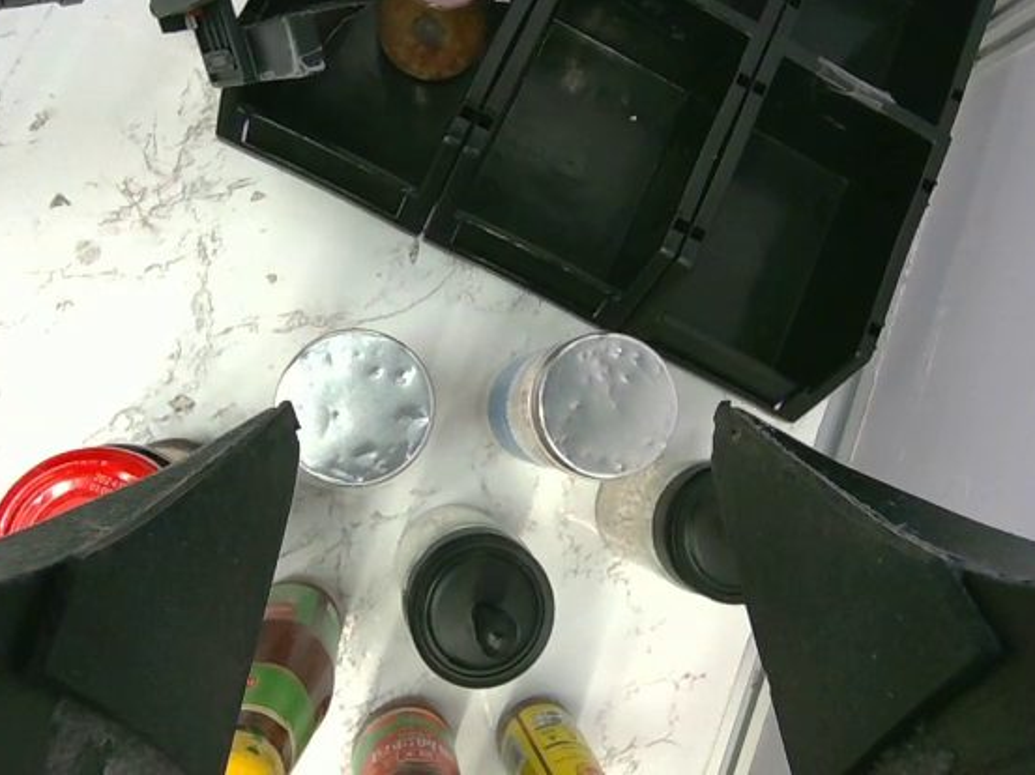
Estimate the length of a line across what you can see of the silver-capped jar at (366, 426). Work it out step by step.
Real size ~ 5.5 cm
Edge pixels: (335, 334), (384, 479)
Apparent size = sqrt((384 - 335)**2 + (479 - 334)**2) = 153 px
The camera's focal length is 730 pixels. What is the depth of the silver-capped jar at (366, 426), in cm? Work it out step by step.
Depth = focal length * real size / apparent size = 730 * 5.5 / 153 = 26.2 cm
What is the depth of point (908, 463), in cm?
45.5
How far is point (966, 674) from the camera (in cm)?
6.7
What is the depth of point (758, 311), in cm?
46.3
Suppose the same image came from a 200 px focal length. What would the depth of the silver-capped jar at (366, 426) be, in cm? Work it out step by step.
Depth = focal length * real size / apparent size = 200 * 5.5 / 153 = 7.2 cm
